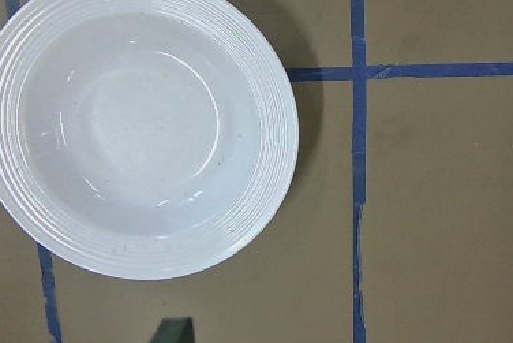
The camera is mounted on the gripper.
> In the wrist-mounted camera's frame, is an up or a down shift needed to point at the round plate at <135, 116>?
Up
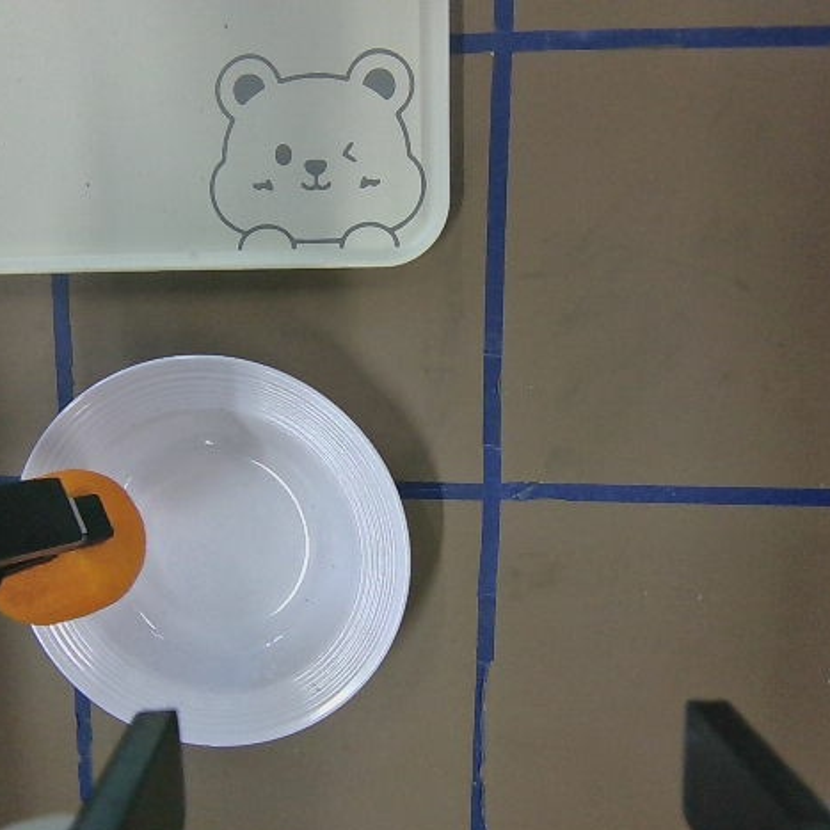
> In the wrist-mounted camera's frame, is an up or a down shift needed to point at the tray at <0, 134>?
Up
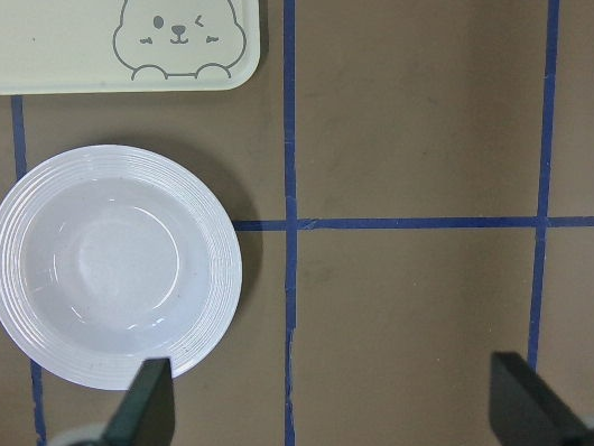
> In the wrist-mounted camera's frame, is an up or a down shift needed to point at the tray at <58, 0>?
Up
